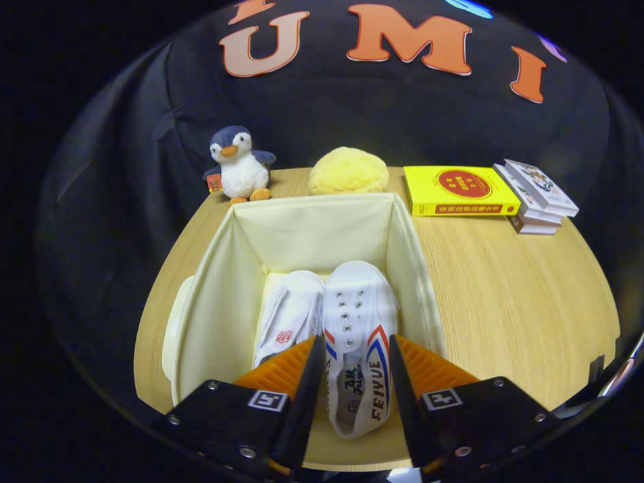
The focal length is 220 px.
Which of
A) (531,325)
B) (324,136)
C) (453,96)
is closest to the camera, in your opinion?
(531,325)

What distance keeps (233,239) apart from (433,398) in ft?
0.846

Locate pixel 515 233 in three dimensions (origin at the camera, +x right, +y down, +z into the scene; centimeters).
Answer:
(44.3, -2.8, 36.7)

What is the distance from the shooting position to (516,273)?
298mm

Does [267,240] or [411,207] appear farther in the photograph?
[411,207]

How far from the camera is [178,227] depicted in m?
0.871

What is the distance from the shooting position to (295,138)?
26.33 inches

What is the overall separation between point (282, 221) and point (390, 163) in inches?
21.53

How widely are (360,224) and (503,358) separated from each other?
1.019 feet

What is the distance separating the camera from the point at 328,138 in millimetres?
642

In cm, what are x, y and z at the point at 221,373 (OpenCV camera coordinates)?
(-11.0, 15.1, 17.1)

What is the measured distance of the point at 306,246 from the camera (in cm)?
29.2

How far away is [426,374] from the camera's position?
8.1 cm

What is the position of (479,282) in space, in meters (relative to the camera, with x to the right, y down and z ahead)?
(0.267, 0.080, 0.304)

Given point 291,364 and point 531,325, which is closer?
point 291,364

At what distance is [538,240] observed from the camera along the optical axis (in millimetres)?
341

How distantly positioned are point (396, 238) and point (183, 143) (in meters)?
0.940

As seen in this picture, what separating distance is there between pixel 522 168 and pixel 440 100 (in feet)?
1.112

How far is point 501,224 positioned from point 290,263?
475mm

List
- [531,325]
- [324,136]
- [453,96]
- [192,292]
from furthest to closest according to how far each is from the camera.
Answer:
[324,136] > [453,96] > [531,325] > [192,292]

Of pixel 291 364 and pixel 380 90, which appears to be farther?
pixel 380 90

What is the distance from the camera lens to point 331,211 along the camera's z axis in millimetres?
239

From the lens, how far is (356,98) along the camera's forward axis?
20.24 inches
